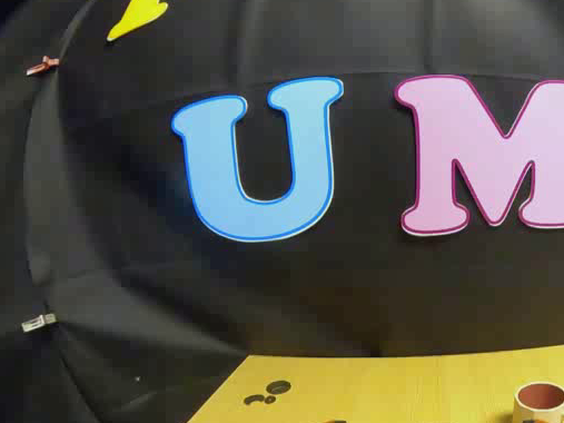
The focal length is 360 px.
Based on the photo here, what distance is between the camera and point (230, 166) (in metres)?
0.679

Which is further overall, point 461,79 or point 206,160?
point 206,160

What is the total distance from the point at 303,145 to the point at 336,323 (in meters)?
0.401

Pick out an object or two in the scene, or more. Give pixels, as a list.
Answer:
- cream cup (543, 410)

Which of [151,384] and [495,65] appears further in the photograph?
[151,384]

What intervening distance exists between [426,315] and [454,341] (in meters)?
0.095

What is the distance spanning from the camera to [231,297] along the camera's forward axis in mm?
752

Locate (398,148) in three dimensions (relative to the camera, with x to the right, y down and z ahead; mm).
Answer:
(188, -124, 573)

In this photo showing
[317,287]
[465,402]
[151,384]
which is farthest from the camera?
[151,384]

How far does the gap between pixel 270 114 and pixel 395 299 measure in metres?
0.462

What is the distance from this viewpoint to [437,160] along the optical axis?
0.548m

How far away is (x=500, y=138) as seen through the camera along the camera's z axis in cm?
50.3

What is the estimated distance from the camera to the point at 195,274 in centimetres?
75.9

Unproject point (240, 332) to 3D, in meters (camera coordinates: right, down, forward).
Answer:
(-0.110, 0.297, 0.777)

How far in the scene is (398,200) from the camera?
58.7 cm

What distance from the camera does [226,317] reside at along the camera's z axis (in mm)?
771

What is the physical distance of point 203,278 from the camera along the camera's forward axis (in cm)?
75.7

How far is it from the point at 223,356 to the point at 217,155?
51.3 cm
